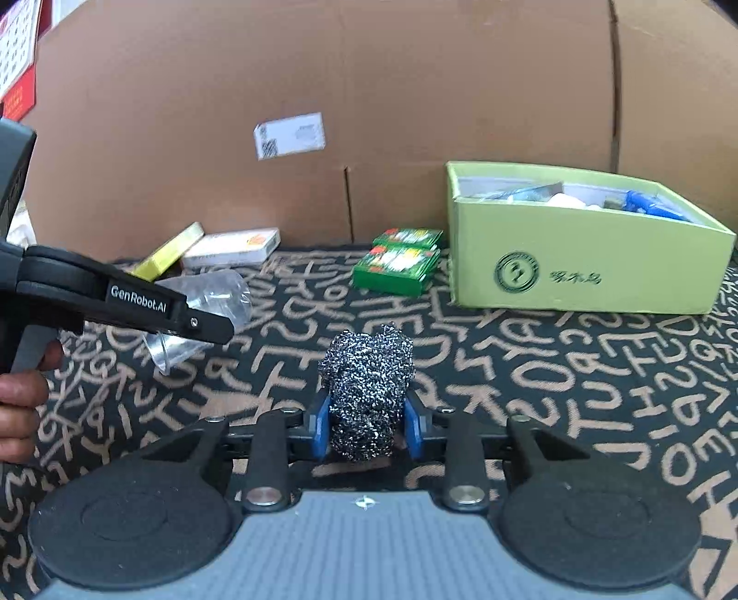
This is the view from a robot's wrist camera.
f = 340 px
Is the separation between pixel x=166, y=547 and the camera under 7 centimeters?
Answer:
yes
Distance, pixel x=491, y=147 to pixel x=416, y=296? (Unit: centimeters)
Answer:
I get 20.0 centimeters.
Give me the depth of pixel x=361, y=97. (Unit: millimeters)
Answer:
Approximately 310 millimeters.
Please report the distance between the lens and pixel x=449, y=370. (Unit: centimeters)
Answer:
It's roughly 20.3 centimeters from the lens.
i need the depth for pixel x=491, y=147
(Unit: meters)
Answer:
Looks like 0.328 meters.
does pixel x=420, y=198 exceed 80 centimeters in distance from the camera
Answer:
no
